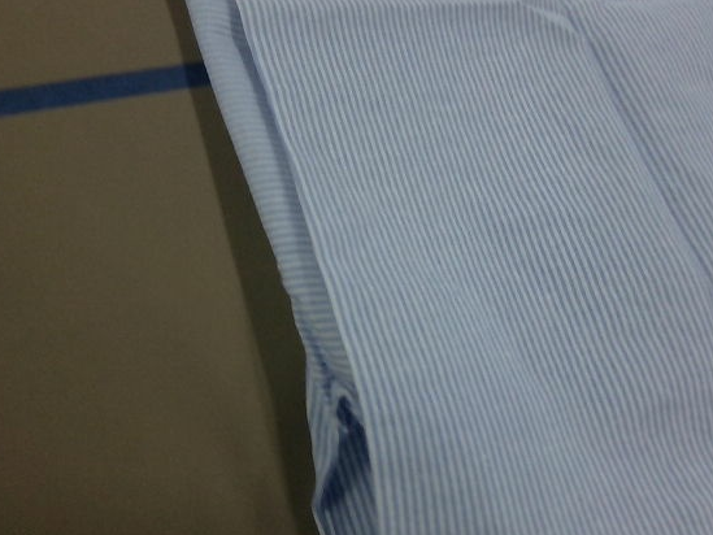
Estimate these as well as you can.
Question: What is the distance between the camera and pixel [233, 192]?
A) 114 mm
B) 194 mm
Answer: B)

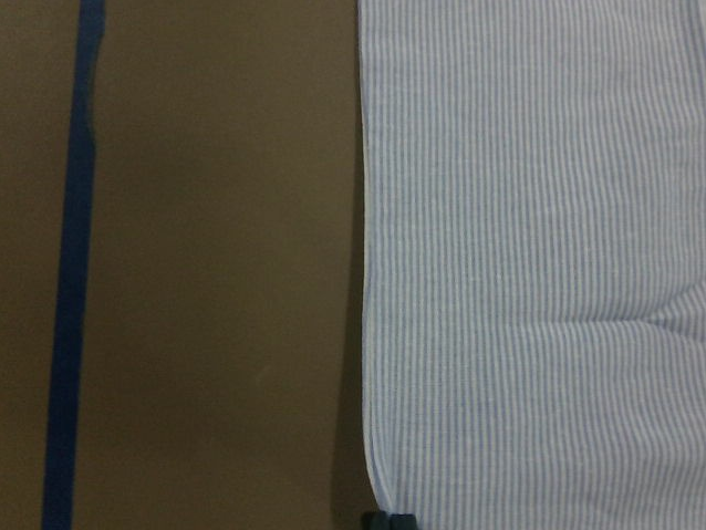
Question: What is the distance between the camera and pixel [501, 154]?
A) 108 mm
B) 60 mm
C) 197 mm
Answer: C)

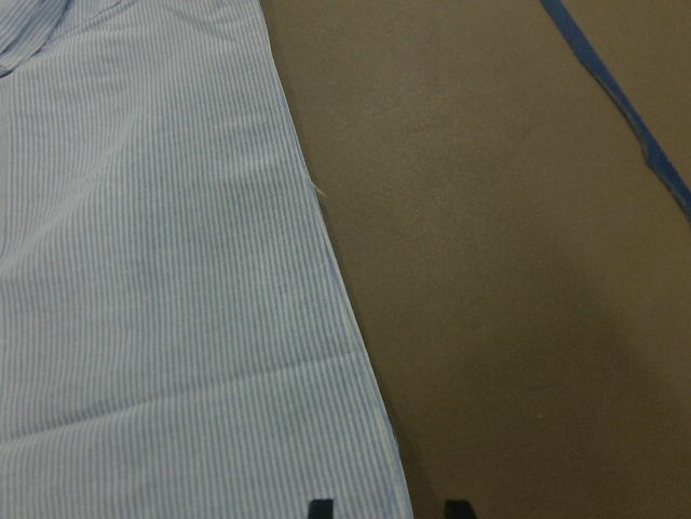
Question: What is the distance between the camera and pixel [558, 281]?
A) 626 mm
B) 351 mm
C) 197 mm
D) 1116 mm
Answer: C)

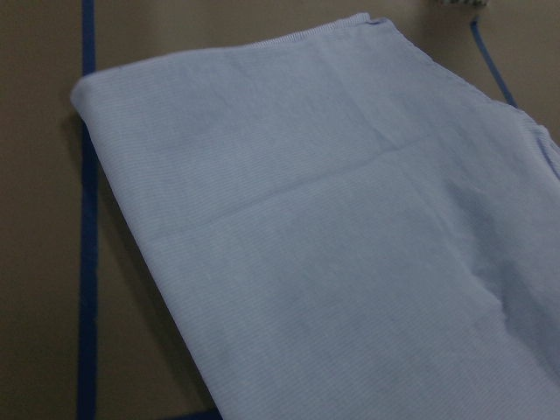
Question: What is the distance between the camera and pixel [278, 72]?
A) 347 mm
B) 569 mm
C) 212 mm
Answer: A)

